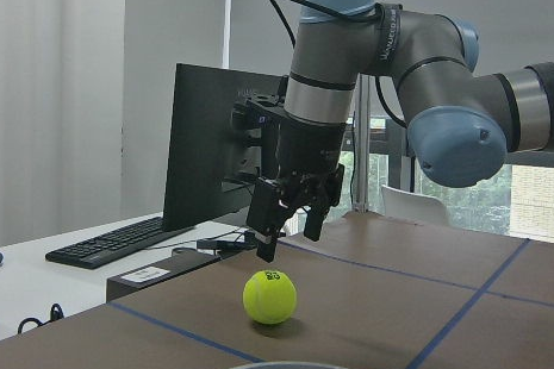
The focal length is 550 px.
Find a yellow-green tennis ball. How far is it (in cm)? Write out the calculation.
Position in the image: (269, 295)
Opposite edges: (269, 270), (269, 324)
Size in pixels = 324 - 270 = 54 px
Physical size ≈ 6.4 cm
Distance = focal length · physical size / size in pixels = 550 · 6.4 / 54 = 65.2 cm
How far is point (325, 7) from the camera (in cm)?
53.4
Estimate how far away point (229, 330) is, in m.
0.68
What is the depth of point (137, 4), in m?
2.47
